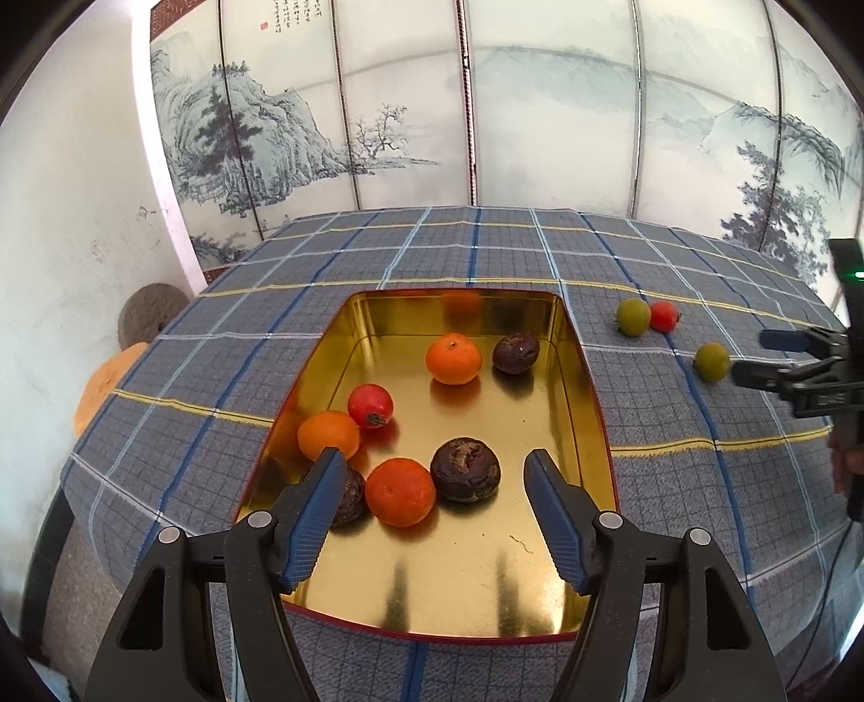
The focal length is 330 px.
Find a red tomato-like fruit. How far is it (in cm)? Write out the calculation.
Pixel: (370, 403)
Edge pixels: (348, 406), (393, 406)
Size in the image = 393 − 348 = 45 px
Physical size ≈ 3.0 cm
Distance from the camera = focal length × physical size / size in the image = 330 × 3.0 / 45 = 22.0 cm
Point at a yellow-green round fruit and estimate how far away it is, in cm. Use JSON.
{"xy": [634, 313], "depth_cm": 26.1}
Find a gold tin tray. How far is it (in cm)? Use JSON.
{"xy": [472, 571], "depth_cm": 14.8}
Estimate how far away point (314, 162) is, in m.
1.028
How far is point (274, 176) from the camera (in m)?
1.071
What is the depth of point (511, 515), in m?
0.171
